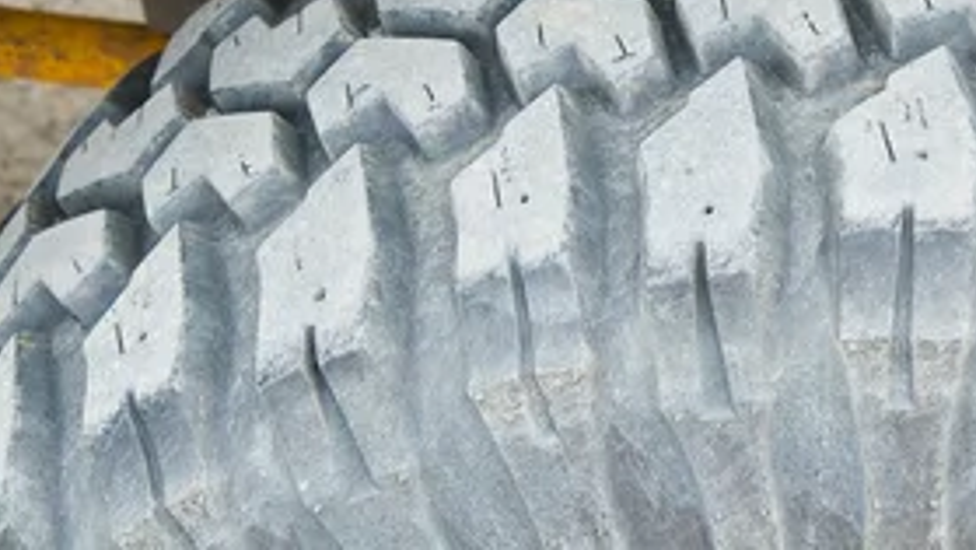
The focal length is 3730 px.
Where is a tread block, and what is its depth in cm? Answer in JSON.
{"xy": [529, 317], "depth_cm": 81.3}
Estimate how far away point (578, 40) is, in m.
0.85
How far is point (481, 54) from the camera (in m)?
0.87
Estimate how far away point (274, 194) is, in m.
0.86
